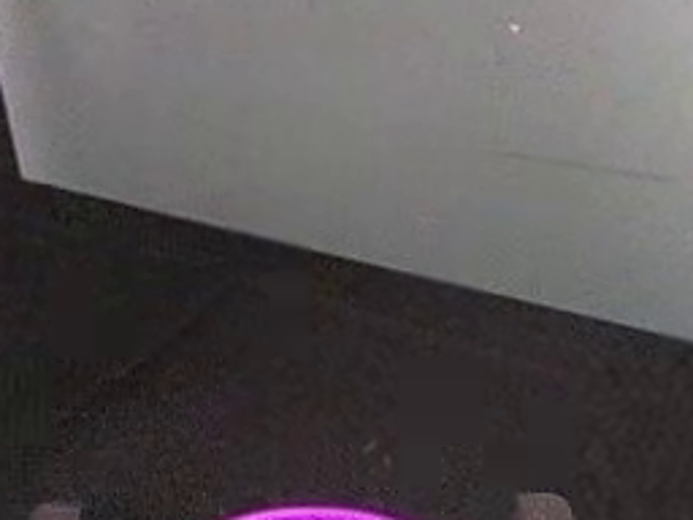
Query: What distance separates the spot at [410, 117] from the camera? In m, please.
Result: The spot at [410, 117] sits about 0.785 meters away.
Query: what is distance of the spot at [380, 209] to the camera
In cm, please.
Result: Estimated at 82.9 centimeters.
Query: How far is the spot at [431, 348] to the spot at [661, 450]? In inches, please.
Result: Looks like 3.5 inches.
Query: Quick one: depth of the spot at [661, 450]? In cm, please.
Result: It's roughly 37.1 centimeters from the lens.
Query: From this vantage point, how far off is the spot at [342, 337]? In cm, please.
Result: 42.3 centimeters.
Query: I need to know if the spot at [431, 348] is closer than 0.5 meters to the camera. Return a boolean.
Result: True
